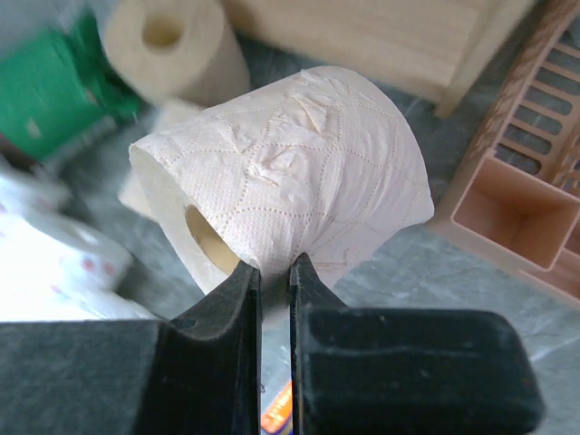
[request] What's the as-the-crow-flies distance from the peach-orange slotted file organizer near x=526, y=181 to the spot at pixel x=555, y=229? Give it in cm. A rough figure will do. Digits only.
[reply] 5
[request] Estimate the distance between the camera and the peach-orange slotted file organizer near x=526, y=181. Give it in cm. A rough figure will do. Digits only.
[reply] 29
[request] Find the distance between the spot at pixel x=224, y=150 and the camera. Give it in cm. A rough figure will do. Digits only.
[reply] 13
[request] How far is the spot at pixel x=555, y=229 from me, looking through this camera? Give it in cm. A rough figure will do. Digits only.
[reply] 29
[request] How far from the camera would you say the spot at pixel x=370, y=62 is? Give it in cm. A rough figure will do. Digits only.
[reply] 33
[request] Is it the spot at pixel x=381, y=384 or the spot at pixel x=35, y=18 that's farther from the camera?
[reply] spot at pixel x=35, y=18
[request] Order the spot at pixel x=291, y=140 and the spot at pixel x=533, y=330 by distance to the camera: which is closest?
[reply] spot at pixel x=291, y=140
